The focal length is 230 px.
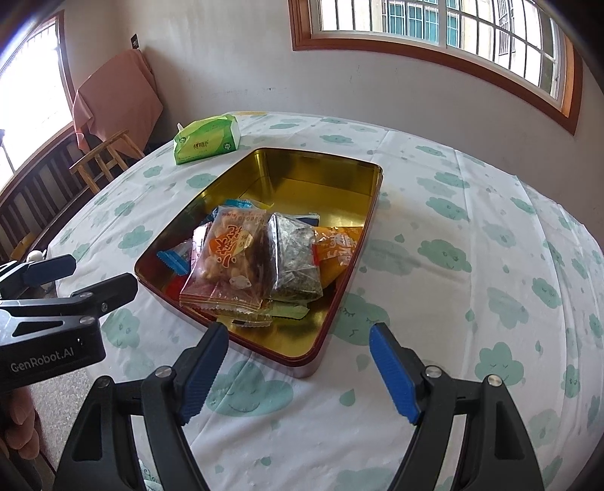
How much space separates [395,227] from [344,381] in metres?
0.178

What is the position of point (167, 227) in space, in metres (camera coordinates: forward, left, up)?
(0.201, 0.127, 0.033)

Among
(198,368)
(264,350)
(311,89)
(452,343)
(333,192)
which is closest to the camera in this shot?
(198,368)

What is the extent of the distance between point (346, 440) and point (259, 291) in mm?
124

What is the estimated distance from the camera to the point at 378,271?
21.3 centimetres

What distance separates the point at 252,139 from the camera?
0.445 meters

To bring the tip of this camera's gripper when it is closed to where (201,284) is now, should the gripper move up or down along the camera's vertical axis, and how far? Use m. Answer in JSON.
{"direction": "up", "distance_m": 0.020}

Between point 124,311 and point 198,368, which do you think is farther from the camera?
point 124,311

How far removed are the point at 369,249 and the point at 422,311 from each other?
0.277 feet

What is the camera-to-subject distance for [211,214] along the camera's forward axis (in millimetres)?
227

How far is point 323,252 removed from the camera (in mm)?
181

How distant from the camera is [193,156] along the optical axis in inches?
15.69

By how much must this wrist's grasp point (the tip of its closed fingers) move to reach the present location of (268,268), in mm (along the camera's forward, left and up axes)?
(32, 21, 31)

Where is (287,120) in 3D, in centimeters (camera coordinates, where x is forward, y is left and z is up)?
(52.0, 2.4, 36.2)

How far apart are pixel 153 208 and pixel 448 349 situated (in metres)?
0.425

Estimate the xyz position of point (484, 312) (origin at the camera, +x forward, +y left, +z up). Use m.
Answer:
(0.171, -0.185, -0.051)

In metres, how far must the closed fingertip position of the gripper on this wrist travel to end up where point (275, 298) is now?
0.033

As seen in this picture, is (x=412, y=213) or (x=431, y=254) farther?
(x=412, y=213)

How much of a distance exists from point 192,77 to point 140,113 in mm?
634

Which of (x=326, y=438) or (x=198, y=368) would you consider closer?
(x=198, y=368)

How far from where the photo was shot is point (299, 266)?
0.519ft

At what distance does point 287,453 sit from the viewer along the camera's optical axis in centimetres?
12.1

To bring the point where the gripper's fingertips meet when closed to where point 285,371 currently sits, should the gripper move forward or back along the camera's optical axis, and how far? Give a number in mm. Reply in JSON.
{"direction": "forward", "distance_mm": 30}

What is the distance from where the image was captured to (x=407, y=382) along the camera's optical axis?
0.068m

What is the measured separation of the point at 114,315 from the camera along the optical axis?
7.76 inches

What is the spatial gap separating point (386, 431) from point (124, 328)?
26.0 centimetres

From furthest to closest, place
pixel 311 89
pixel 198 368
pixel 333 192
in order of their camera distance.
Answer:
pixel 311 89 > pixel 333 192 > pixel 198 368
